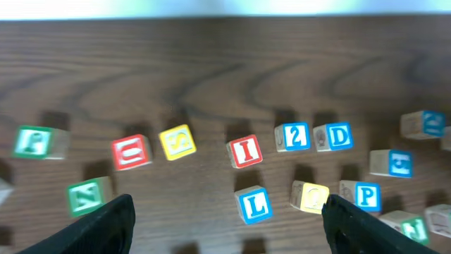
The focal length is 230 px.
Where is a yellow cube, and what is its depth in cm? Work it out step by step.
Pixel: (176, 137)
Endpoints: (162, 147), (192, 137)
Size in pixels = sqrt((192 - 162)^2 + (147 - 137)^2) = 32 px
Real size: about 3.1 cm
Distance from the camera = focal length * real size / size in pixels = 230 * 3.1 / 32 = 22.3 cm
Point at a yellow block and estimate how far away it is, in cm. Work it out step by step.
Pixel: (315, 191)
Endpoints: (312, 213), (316, 184)
Size in pixels = sqrt((316 - 312)^2 + (213 - 184)^2) = 29 px
Real size: about 3.1 cm
Distance from the camera = focal length * real size / size in pixels = 230 * 3.1 / 29 = 24.6 cm
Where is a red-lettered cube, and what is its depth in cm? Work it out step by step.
Pixel: (130, 147)
Endpoints: (127, 136), (135, 167)
Size in pixels = sqrt((135 - 127)^2 + (167 - 136)^2) = 32 px
Real size: about 3.1 cm
Distance from the camera = focal length * real size / size in pixels = 230 * 3.1 / 32 = 22.3 cm
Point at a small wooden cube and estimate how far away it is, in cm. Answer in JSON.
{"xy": [404, 221], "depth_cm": 25.6}
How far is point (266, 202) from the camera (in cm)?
23.8
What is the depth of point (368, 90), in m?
0.308
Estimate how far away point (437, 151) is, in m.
0.308
